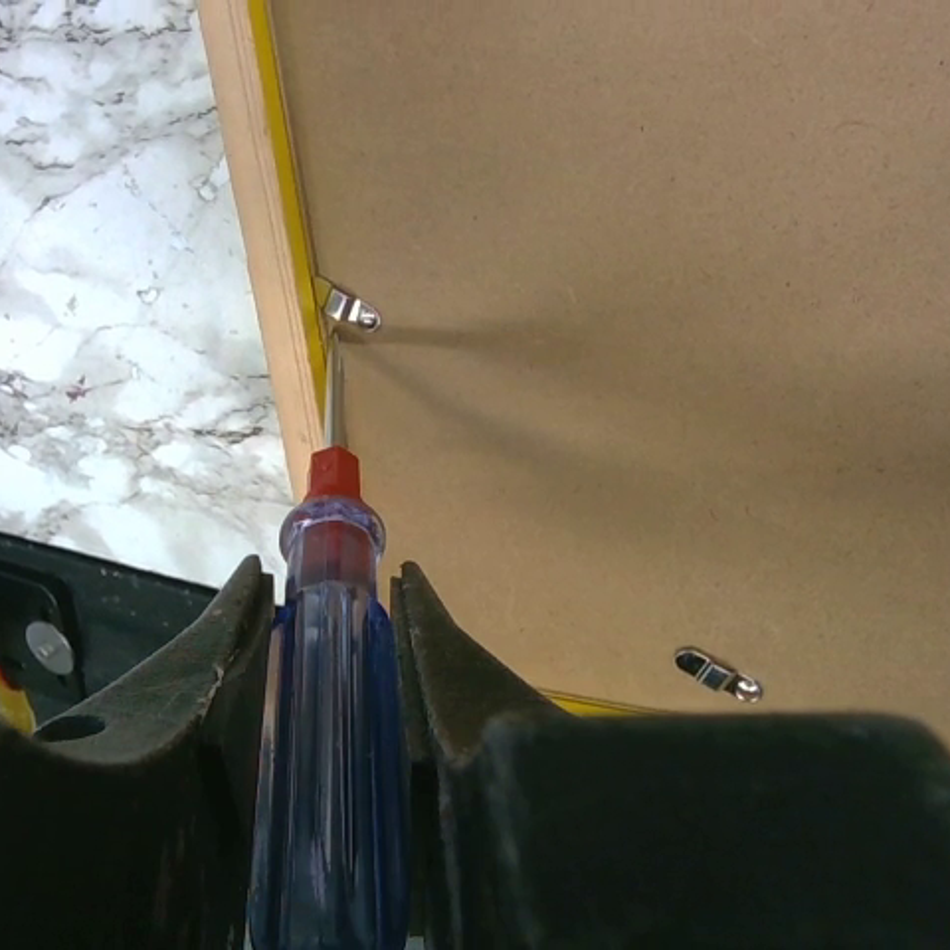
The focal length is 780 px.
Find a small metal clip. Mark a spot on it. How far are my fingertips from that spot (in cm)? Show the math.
Where the fingertips would meet: pixel (349, 582), depth ≈ 14.9 cm
Small metal clip: pixel (693, 662), depth ≈ 21.1 cm
Ahead = object depth − fingertip depth = 21.1 − 14.9 = 6.2 cm
Right of the fingertips ≈ 9.1 cm
Down from the fingertips ≈ 3.0 cm
Total distance = √(ahead² + right² + down²) = √(6.2² + 9.1² + 3.0²) = 11.4 cm
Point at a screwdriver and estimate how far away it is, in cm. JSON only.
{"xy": [331, 792], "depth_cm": 10.2}
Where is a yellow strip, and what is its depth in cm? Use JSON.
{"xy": [284, 159], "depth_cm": 20.5}
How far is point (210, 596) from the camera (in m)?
0.309
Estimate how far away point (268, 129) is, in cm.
20.3
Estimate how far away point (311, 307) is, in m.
0.218
